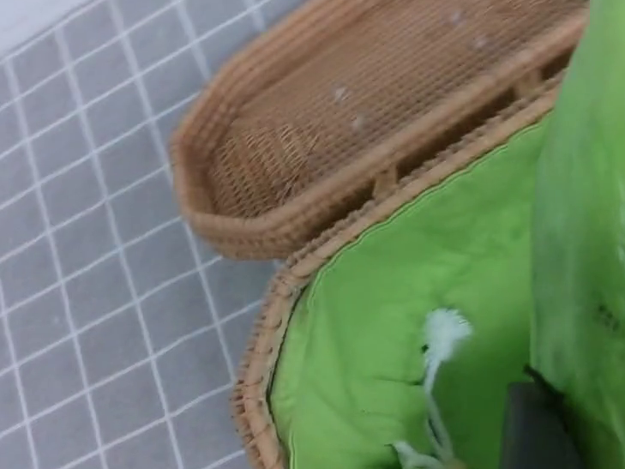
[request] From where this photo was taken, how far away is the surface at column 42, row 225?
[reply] 22.8 in.
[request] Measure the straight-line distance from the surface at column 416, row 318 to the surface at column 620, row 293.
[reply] 11.9 in.
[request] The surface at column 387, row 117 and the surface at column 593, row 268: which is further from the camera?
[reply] The surface at column 387, row 117.
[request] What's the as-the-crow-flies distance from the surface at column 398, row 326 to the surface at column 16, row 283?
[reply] 12.3 in.
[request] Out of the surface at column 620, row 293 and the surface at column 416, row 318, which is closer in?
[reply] The surface at column 620, row 293.
